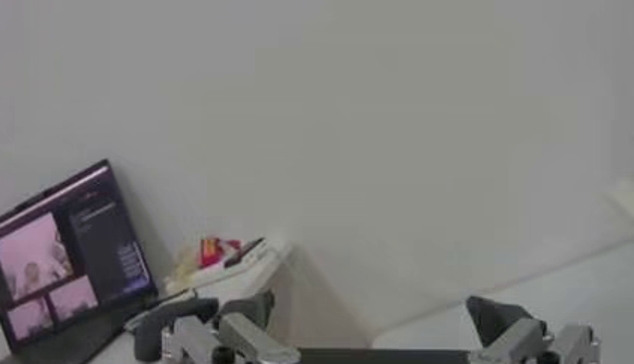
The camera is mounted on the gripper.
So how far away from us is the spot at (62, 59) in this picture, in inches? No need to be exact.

About 33 inches

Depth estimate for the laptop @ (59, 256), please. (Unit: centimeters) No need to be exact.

About 90 centimeters

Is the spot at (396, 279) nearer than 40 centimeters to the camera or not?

No

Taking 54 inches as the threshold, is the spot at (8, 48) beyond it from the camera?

No

